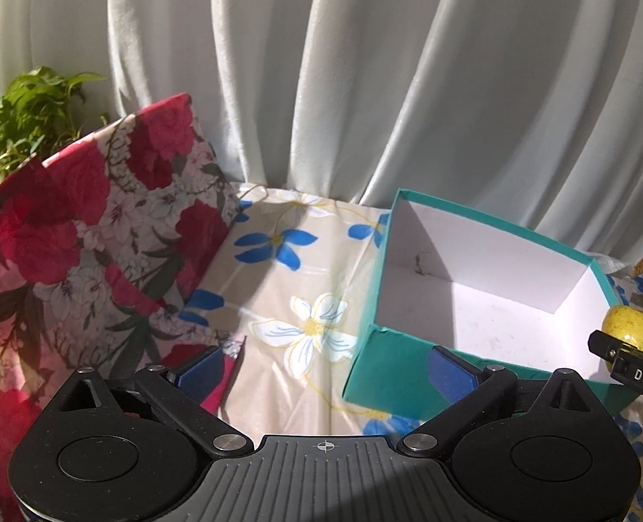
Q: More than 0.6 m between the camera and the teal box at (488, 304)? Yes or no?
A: No.
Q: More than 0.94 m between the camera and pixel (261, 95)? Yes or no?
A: No.
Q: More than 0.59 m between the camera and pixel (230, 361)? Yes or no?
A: No.
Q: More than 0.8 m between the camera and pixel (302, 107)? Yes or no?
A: No.
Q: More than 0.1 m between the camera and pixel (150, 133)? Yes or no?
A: Yes.
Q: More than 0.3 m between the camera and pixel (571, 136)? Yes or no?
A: Yes.
